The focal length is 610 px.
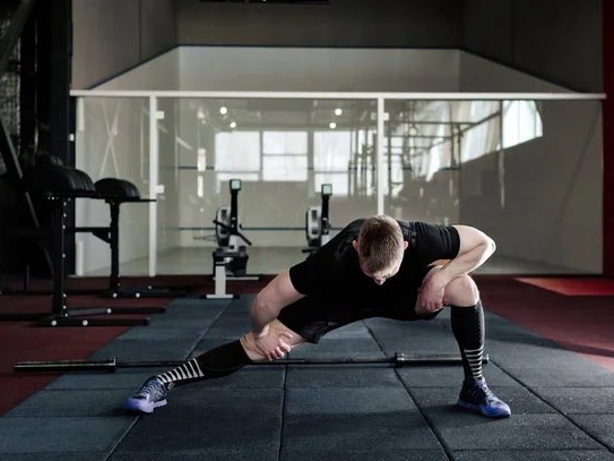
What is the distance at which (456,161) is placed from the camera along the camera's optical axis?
8.32 metres

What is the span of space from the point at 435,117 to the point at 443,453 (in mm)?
6876

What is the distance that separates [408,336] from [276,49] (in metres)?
8.91

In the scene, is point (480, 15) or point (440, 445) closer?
point (440, 445)

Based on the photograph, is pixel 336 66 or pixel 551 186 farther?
pixel 336 66

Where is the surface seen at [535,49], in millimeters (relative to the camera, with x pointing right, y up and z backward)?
(3511, 2781, -9318)

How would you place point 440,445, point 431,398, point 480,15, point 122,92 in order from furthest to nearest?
point 480,15
point 122,92
point 431,398
point 440,445

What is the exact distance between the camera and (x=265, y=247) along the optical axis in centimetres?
806

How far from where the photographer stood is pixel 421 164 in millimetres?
8129

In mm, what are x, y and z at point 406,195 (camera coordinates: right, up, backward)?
(1314, 463, -8012)

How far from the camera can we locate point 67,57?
7.20 meters

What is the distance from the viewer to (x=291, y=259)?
26.7 feet

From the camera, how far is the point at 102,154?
7800mm

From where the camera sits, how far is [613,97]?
7201 mm

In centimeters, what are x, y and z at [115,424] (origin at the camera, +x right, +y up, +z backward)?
(-67, -68, -212)

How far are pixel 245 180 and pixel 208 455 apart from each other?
253 inches

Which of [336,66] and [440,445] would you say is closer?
[440,445]

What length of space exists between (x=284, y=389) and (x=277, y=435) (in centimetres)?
60

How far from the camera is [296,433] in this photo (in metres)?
2.03

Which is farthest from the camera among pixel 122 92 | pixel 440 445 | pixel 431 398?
pixel 122 92

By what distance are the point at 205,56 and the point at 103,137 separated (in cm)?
429

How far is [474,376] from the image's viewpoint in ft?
7.39

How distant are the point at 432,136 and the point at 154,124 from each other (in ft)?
12.0
